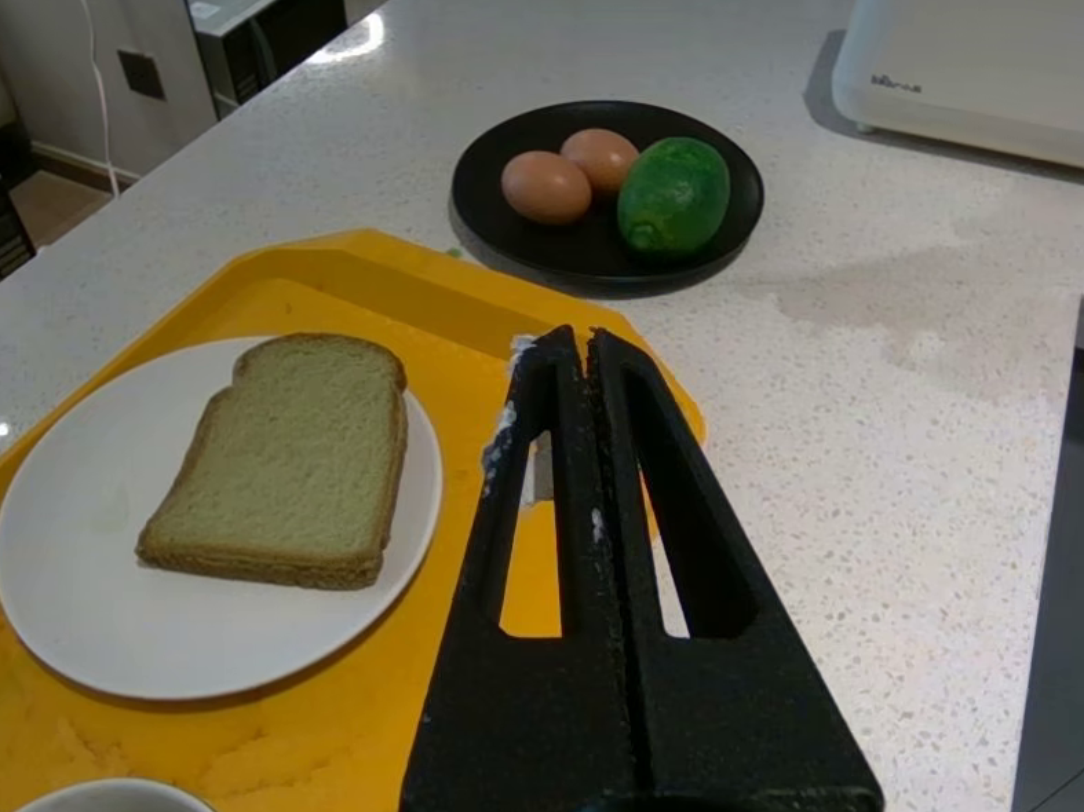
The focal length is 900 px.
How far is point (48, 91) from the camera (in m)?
1.98
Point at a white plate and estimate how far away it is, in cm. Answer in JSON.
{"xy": [152, 633], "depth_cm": 37.9}
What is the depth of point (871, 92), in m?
0.62
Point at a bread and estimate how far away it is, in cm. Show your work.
Pixel: (274, 512)
Opposite edges: (191, 443), (400, 473)
Apparent size = sqrt((400 - 191)**2 + (473 - 443)**2) = 211 px
Actual size ~ 10.4 cm
Depth = focal length * actual size / apparent size = 900 * 10.4 / 211 = 44.4 cm
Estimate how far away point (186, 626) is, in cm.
38.1
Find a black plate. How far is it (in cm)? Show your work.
Pixel: (581, 258)
Opposite edges: (452, 197), (762, 197)
Apparent size = 762 - 452 = 310 px
Actual size ~ 20.4 cm
Depth = focal length * actual size / apparent size = 900 * 20.4 / 310 = 59.2 cm
